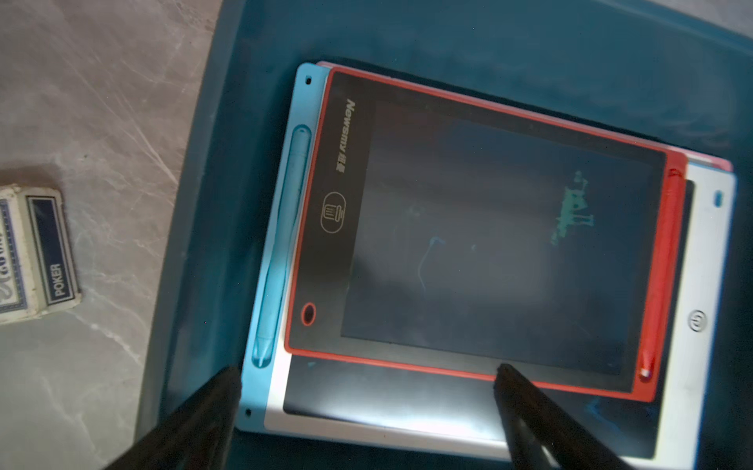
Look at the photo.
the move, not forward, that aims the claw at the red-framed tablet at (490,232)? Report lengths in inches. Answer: 2.8 inches right; 0.7 inches up
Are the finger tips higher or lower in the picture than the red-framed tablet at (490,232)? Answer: lower
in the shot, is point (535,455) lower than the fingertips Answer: yes
